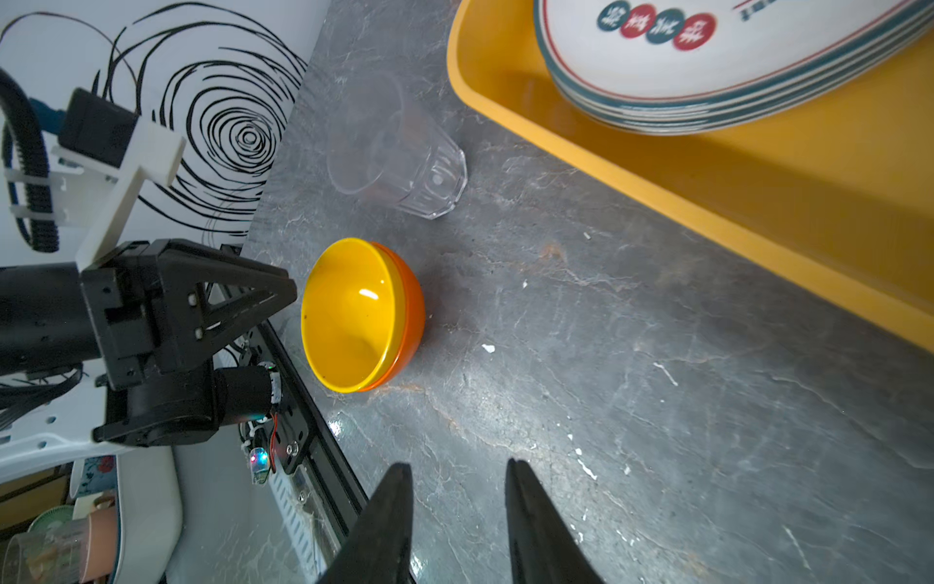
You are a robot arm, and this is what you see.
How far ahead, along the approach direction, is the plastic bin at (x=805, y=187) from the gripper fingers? Looks like 9.8 centimetres.
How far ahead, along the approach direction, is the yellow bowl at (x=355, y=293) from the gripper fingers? Looks like 20.6 centimetres.
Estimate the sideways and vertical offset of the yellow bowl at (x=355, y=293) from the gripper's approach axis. It's 8.9 centimetres to the left and 5.0 centimetres down in the gripper's frame.
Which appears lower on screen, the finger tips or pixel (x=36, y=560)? Pixel (x=36, y=560) is lower in the image.
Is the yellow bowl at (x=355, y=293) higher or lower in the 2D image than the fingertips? In the 2D image, the yellow bowl at (x=355, y=293) appears higher than the fingertips.
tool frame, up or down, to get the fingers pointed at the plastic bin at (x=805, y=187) To aim directly at the plastic bin at (x=805, y=187), the end effector must shift, in its own frame, up.
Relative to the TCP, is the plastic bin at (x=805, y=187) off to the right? yes
